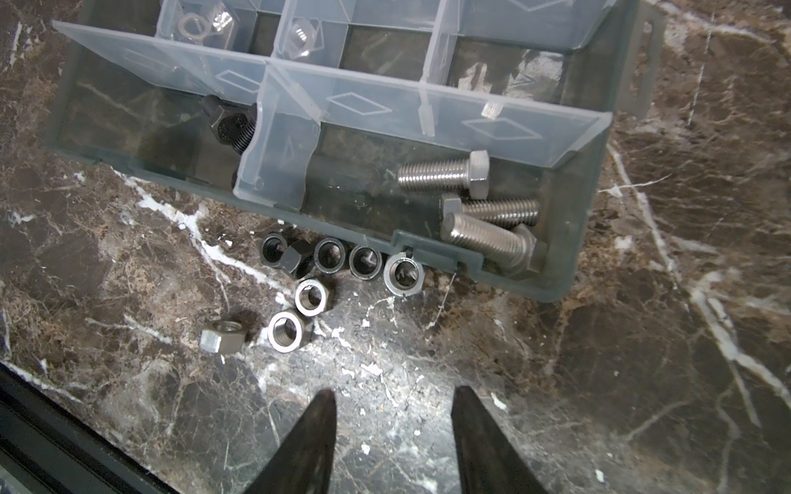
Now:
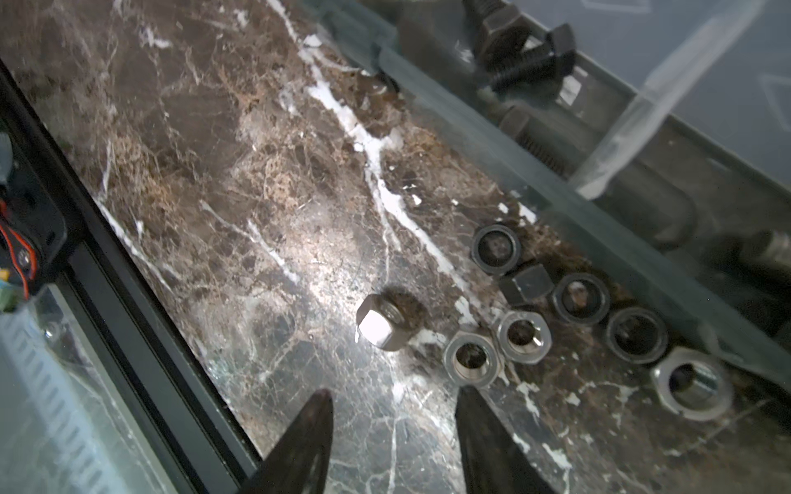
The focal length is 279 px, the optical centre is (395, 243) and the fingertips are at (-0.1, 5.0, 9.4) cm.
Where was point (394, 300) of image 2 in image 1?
[237, 319]
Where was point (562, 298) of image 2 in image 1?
[320, 260]
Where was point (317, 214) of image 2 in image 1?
[169, 286]
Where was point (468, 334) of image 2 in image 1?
[276, 316]
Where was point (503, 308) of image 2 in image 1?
[297, 286]
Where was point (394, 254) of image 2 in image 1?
[227, 286]
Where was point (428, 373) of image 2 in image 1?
[276, 358]
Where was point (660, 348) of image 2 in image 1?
[380, 262]
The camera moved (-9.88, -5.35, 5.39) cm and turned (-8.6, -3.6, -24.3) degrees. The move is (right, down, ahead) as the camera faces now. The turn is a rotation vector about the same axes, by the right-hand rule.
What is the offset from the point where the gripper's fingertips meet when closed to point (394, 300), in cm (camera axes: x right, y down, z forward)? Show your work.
Match in image 1: (237, 319)
Lens distortion: small
Without the rotation = (237, 319) rotated by (8.6, 3.6, 24.3) degrees = (253, 211)
Disparity in x = 253 - 394 = -141 px
Pixels from centre = 253 - 395 = -142 px
Depth = (focal length * move right - pixels from centre * move ahead) / disparity = (279 * (-9.88) - (-142) * 5.39) / (-141) = (-2756.52 - (-765.38)) / (-141) = -1991.14 / (-141) = 14.1 cm
Right of the camera = (x - centre x) * depth / focal length = (394 - 395) * 14.1 / 279 = -0.1 cm
Down from the camera = (y - centre y) * depth / focal length = (300 - 243) * 14.1 / 279 = 2.9 cm
Offset = (right, down, depth) - fingertips = (-0.1, 2.9, 14.1) - (-0.1, 5.0, 9.4) = (0.0, -2.1, 4.7) cm
Would closing now pinch that exact spot? no
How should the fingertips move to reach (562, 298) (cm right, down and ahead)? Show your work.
Match in image 1: (320, 260)
Lens distortion: small
Without the rotation = (320, 260) rotated by (8.6, 3.6, 24.3) degrees = (346, 191)
Disparity in x = 346 - 562 = -216 px
Pixels from centre = 346 - 395 = -49 px
Depth = (focal length * move right - pixels from centre * move ahead) / disparity = (279 * (-9.88) - (-49) * 5.39) / (-216) = (-2756.52 - (-264.11)) / (-216) = -2492.41 / (-216) = 11.5 cm
Right of the camera = (x - centre x) * depth / focal length = (562 - 395) * 11.5 / 279 = 6.9 cm
Down from the camera = (y - centre y) * depth / focal length = (298 - 243) * 11.5 / 279 = 2.3 cm
Offset = (right, down, depth) - fingertips = (6.9, 2.3, 11.5) - (-0.1, 5.0, 9.4) = (7.0, -2.7, 2.1) cm
Would closing now pinch that exact spot? no
